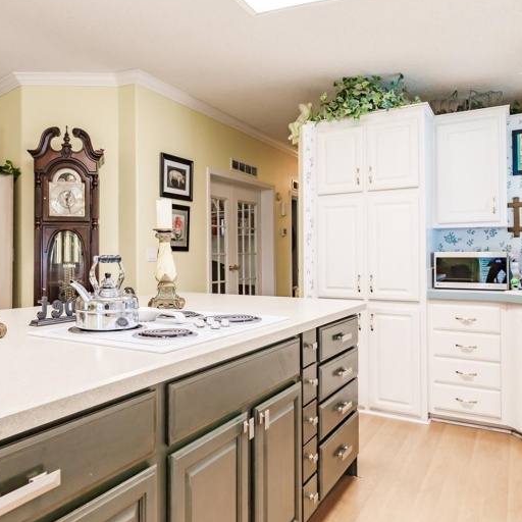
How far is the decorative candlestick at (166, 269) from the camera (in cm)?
208.6
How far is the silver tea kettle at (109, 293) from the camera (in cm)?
141.0
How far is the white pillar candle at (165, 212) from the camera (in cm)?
207.2
